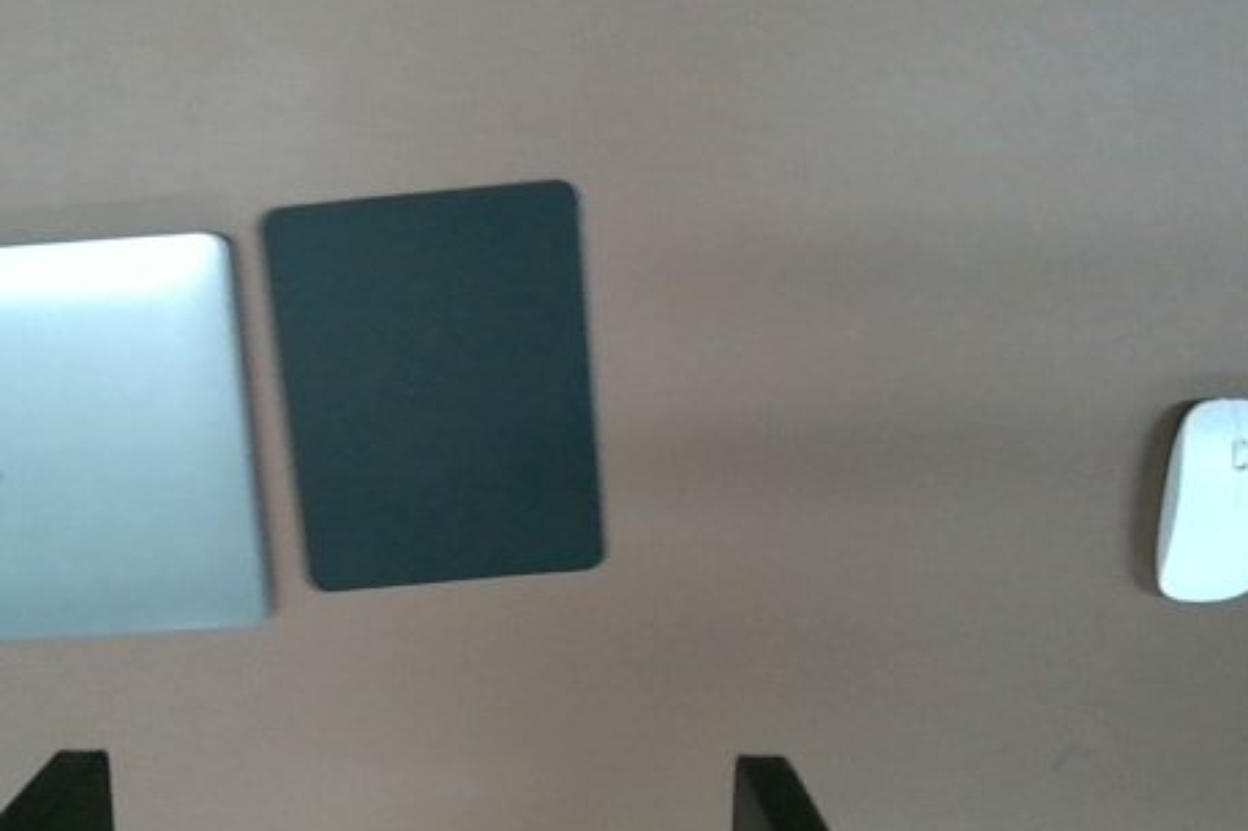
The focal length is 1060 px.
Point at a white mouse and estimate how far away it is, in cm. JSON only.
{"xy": [1227, 489], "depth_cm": 54.6}
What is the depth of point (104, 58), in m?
0.521
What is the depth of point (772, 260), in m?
0.545
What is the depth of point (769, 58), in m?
0.523
